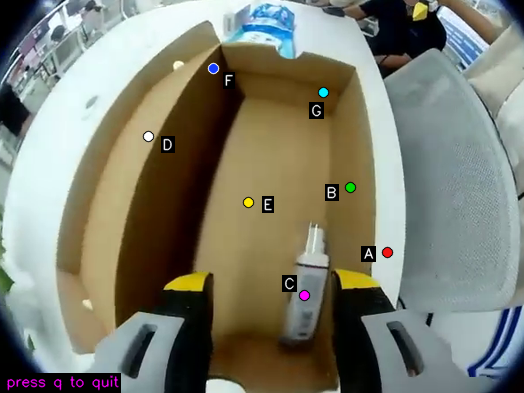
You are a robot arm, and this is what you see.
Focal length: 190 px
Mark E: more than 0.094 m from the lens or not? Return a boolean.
true

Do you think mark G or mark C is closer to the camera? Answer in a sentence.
The nearer one is mark C.

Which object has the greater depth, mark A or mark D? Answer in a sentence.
The farther one is mark A.

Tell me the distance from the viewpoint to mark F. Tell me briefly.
Around 0.158 m.

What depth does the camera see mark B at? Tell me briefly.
About 0.144 m.

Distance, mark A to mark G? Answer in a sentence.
It comes to 0.212 m.

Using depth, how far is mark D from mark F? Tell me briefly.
~0.102 m

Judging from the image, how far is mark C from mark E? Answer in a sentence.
I'd say 0.105 m.

